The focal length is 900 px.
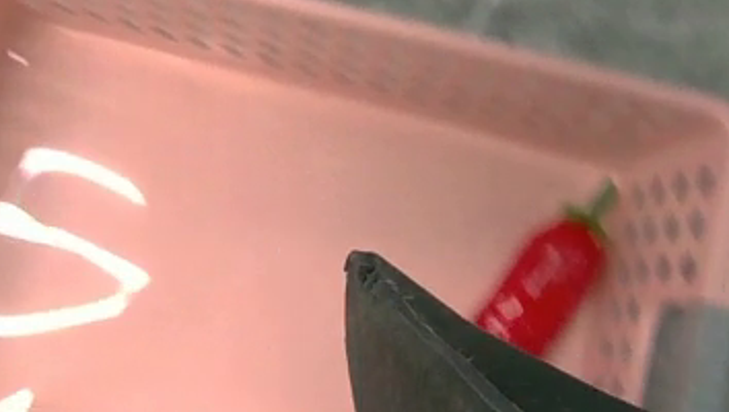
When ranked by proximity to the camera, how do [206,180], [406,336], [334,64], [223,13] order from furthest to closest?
[206,180] > [334,64] > [223,13] > [406,336]

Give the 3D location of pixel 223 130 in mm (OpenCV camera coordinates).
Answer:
(-60, -32, 373)

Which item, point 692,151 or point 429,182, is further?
point 429,182

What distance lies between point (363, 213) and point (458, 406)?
28.4 cm

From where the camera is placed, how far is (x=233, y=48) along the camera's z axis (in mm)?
350

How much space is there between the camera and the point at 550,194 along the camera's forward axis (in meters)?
0.383

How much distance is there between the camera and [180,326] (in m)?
0.362

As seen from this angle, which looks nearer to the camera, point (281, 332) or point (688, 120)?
point (688, 120)

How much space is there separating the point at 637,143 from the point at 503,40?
7.8 centimetres

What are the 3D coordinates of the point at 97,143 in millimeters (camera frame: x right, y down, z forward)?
(-113, -26, 367)

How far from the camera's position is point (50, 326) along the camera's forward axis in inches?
14.03

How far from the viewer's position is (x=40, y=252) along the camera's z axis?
1.178 feet

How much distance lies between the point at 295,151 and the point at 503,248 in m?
0.092

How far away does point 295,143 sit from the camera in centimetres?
37.5

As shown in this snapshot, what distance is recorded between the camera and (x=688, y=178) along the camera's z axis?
33.4 cm

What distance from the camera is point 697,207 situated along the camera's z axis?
323 millimetres

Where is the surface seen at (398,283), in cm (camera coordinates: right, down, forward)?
(0.4, 1.1, 12.9)

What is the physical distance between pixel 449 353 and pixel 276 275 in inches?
10.66

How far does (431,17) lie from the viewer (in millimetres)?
391

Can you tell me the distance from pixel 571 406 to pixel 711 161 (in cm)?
25.2

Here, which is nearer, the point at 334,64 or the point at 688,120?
the point at 688,120

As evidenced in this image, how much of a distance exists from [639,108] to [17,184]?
24.0 cm

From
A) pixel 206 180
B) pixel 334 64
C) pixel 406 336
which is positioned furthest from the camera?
pixel 206 180
